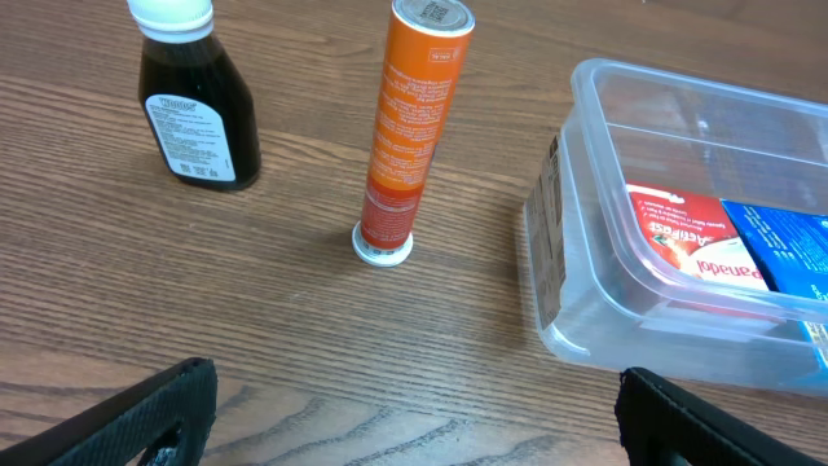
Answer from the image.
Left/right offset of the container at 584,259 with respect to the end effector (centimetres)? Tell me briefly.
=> For the container at 584,259: 6.9cm right.
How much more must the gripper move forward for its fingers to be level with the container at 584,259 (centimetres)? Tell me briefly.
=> About 7.9cm along the axis.
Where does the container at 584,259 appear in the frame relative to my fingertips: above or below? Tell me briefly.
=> In the frame, the container at 584,259 is above the fingertips.
